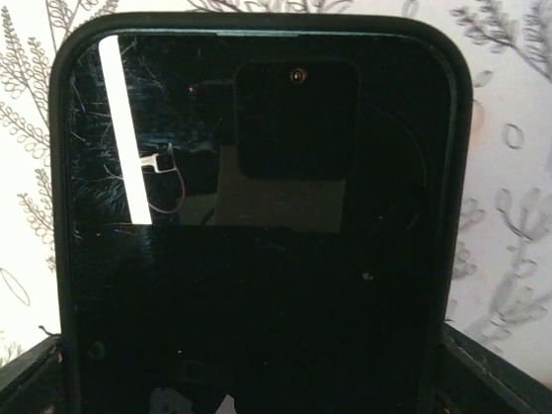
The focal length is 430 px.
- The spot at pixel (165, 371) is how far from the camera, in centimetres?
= 8.6
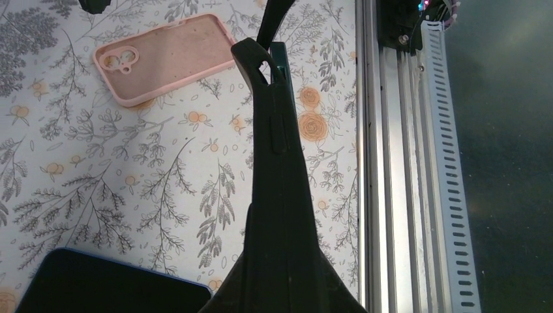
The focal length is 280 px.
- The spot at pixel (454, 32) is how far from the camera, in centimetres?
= 46.5
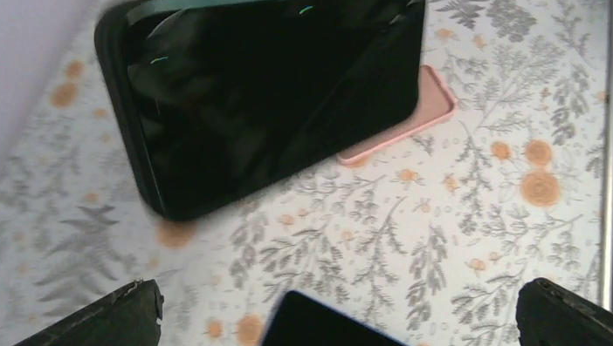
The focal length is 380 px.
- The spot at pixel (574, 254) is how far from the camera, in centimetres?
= 35.7
